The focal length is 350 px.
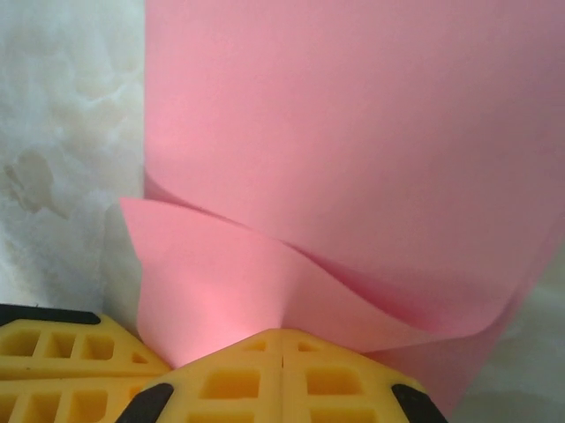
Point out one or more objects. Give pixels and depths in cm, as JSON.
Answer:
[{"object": "sheet", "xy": [352, 132], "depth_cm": 6.6}]

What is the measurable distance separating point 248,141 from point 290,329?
48mm

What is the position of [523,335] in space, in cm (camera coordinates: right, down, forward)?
(4.3, 2.1, 6.1)

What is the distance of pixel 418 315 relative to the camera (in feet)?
0.231

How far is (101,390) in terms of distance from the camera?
0.103 meters

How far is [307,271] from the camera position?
0.081 meters

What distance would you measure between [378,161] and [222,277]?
0.054 meters

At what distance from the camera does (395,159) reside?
0.208 feet

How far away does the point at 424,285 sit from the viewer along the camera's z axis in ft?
0.222

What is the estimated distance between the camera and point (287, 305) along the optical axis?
0.087 meters

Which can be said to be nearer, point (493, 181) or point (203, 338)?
point (493, 181)

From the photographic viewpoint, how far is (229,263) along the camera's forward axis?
0.093 meters

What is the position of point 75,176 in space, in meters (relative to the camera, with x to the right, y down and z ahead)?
(-0.073, -0.014, 0.122)

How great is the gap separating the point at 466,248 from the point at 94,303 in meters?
0.142

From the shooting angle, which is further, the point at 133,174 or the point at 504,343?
the point at 133,174

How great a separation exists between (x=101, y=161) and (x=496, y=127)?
0.108 m

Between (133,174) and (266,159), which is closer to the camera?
(266,159)

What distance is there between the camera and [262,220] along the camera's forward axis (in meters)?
0.084
